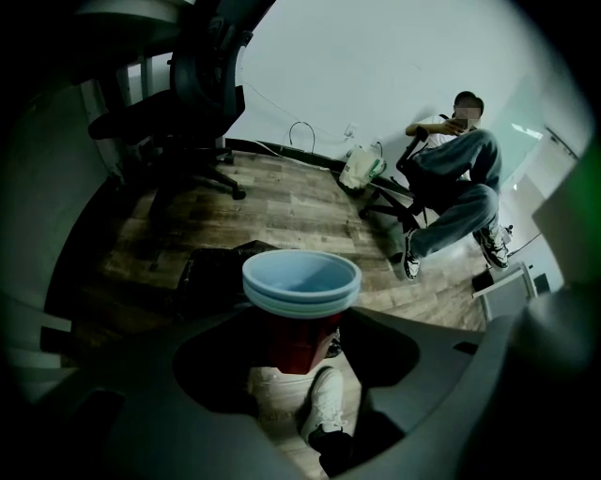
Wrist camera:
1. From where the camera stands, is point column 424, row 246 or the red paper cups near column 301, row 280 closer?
The red paper cups near column 301, row 280
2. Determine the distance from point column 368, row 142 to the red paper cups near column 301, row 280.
130.2 cm
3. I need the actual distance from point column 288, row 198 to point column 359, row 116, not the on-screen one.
80.0 cm
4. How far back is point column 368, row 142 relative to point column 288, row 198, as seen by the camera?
15.4 cm
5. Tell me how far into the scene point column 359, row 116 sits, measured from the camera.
77.3 cm
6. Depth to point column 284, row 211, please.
72.5 cm
